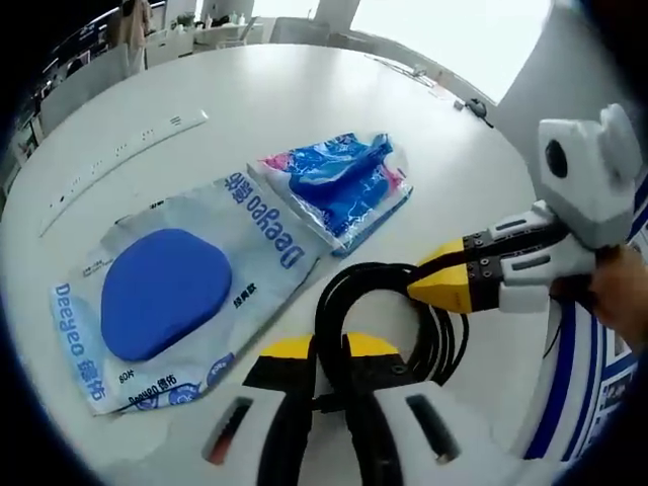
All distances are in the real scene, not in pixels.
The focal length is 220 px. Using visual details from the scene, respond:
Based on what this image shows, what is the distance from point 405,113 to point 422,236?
1.085ft

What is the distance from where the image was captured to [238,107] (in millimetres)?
234

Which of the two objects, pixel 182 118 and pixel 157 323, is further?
pixel 182 118

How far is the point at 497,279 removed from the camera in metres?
0.091

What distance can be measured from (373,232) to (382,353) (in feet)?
0.374

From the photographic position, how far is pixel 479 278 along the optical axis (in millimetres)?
99

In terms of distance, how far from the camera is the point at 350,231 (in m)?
0.164

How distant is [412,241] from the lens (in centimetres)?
18.7

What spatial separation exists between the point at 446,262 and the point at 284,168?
15.1 cm

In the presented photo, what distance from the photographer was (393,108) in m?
0.370

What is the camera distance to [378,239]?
0.581ft

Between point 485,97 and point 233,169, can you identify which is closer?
point 233,169

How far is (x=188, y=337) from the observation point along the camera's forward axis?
9.8 centimetres

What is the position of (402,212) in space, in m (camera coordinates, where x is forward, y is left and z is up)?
(0.204, -0.073, 0.029)

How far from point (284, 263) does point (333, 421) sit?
0.352ft

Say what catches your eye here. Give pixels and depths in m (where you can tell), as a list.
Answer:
- blue wipes pack (339, 187): 0.169 m
- pad packet (177, 294): 0.102 m
- long white strip (116, 162)
- white table (294, 111): 0.256 m
- black cable (339, 294)

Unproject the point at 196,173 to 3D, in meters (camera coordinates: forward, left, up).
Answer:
(0.162, 0.123, 0.062)

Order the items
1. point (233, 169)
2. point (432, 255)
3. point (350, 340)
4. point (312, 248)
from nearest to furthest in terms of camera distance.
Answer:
1. point (350, 340)
2. point (312, 248)
3. point (432, 255)
4. point (233, 169)
